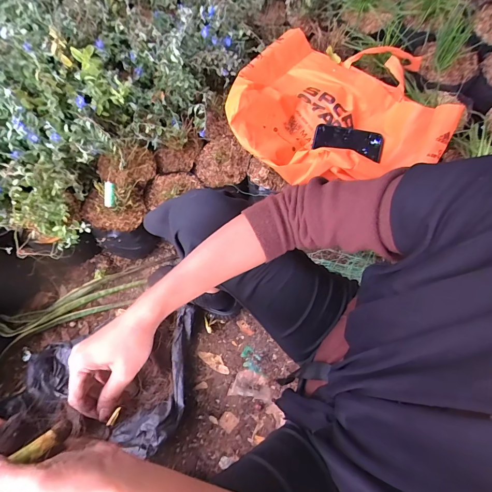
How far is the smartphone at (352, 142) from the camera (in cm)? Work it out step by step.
Edge pixels: (314, 134), (382, 148)
Actual span across the view: about 15.8 cm
Span in pixels = sqrt((382 - 314)^2 + (148 - 134)^2) = 69 px
Focal length: about 320 px
Depth = focal length * actual span / span in pixels = 320 * 15.8 / 69 = 73.3 cm
